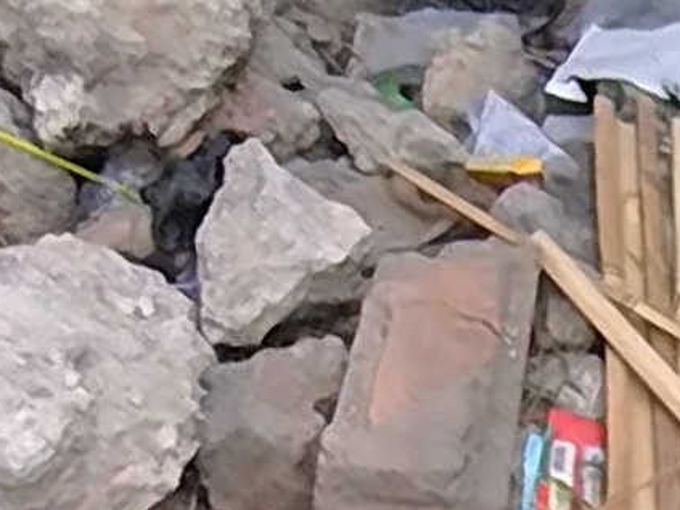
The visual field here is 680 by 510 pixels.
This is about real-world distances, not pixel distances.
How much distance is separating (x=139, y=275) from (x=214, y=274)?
69 mm

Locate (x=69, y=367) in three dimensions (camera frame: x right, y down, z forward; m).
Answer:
(-0.204, 0.085, 0.954)

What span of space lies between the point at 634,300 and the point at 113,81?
1.795 feet

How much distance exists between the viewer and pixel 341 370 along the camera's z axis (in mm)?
1054

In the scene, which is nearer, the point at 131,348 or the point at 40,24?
the point at 131,348

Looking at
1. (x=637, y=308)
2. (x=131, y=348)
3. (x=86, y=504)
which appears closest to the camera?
(x=86, y=504)

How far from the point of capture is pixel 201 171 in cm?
121.1

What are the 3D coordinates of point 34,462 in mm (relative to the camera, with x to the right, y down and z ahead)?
(-211, 143, 875)

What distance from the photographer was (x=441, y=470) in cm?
94.3

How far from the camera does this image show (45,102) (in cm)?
123.2

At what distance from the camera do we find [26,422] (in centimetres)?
89.6

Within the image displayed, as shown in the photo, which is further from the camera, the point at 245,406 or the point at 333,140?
the point at 333,140

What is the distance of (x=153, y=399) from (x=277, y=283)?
166mm

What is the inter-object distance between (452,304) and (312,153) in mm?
383

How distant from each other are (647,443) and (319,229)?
1.129 ft

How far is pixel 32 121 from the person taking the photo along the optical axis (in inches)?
49.52

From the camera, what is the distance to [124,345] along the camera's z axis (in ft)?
3.431

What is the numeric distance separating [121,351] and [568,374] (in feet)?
1.314

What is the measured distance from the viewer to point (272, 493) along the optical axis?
101.4cm

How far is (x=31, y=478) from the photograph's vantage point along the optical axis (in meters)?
0.873

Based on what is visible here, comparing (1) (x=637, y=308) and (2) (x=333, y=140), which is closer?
(1) (x=637, y=308)

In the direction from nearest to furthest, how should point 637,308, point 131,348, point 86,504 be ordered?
point 86,504, point 131,348, point 637,308

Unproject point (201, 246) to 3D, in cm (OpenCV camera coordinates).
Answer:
(-12.9, -0.8, 116.7)
